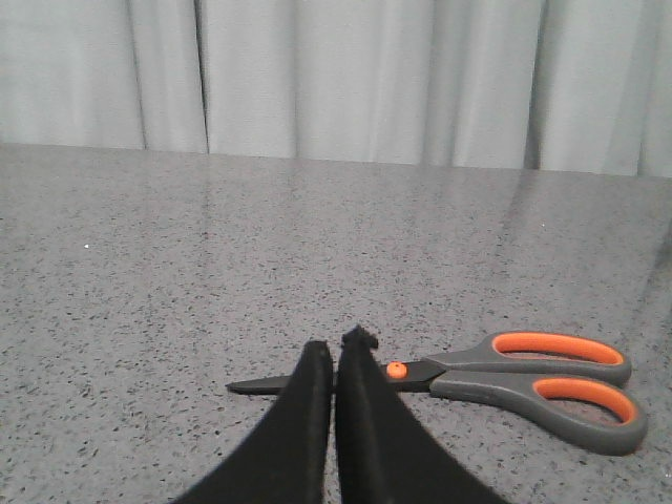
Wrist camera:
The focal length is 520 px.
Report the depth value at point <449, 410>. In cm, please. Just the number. 24.1
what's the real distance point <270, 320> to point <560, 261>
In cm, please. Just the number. 24.0
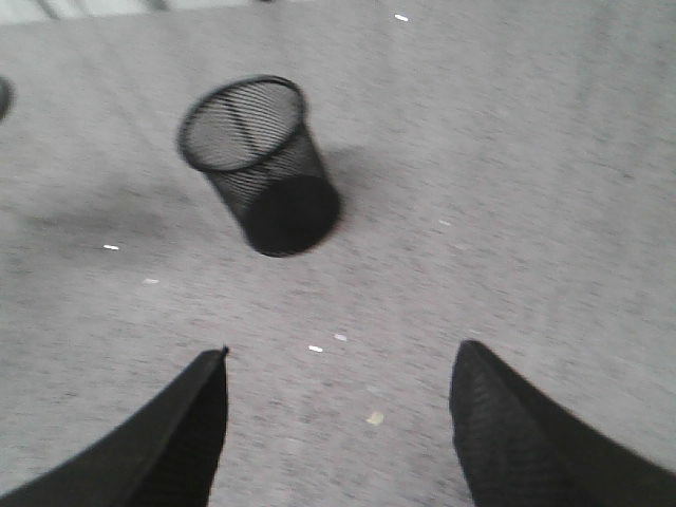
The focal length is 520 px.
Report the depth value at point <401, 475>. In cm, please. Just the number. 27.1
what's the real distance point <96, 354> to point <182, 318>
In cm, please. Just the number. 6.5
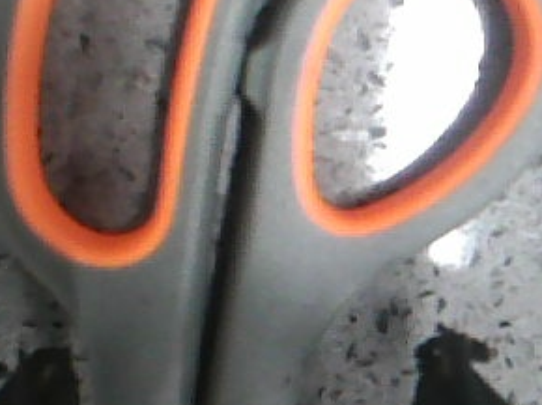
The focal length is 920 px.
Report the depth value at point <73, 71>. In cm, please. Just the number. 13.3
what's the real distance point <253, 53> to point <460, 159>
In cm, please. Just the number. 3.2
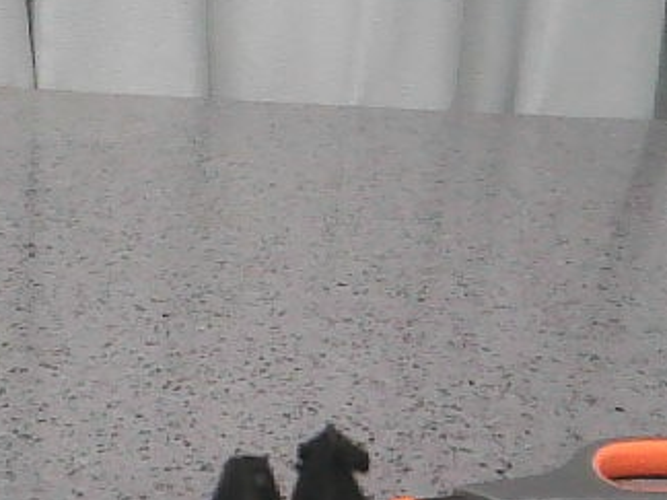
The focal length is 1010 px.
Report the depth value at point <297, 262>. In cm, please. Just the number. 41.0
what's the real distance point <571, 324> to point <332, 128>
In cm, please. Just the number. 24.9
